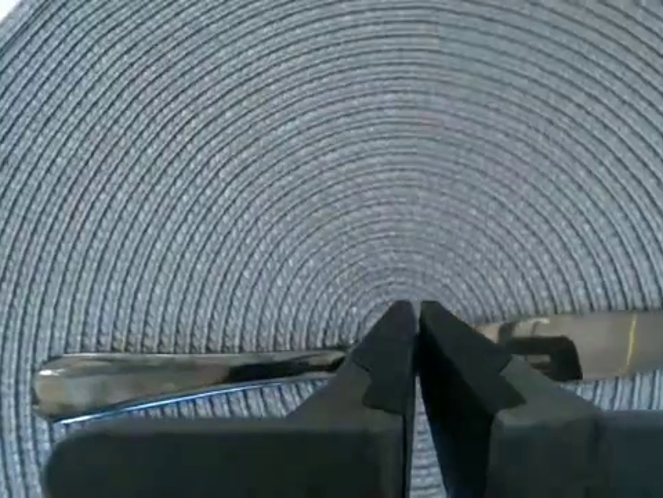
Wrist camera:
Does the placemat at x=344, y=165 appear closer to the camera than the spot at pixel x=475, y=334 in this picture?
No
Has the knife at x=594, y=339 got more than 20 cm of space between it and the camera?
No
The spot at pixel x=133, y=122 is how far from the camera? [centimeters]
15.9 cm
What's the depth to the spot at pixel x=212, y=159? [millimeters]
155 mm
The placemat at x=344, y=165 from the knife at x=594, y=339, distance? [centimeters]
9.5 cm
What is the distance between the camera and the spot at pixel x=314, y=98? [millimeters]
153 mm
